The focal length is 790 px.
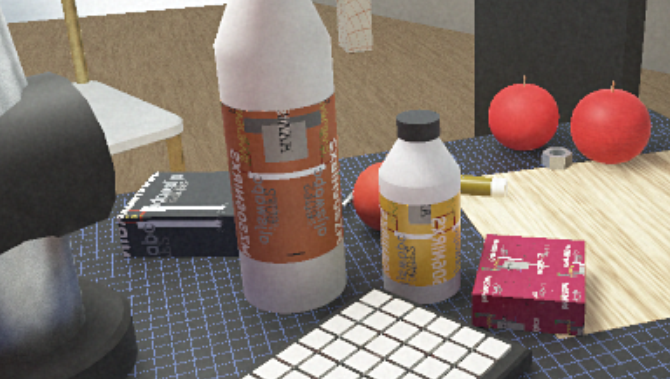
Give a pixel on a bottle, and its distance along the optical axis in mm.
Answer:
[421,212], 534 mm

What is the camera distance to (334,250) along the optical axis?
1.858ft

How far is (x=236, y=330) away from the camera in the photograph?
555 millimetres

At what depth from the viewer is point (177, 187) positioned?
0.687 meters

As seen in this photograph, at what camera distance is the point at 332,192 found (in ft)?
1.805

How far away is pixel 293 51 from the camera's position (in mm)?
494

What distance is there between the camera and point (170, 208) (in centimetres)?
65.1

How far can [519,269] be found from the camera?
54.4cm

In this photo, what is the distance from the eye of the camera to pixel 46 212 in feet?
1.488
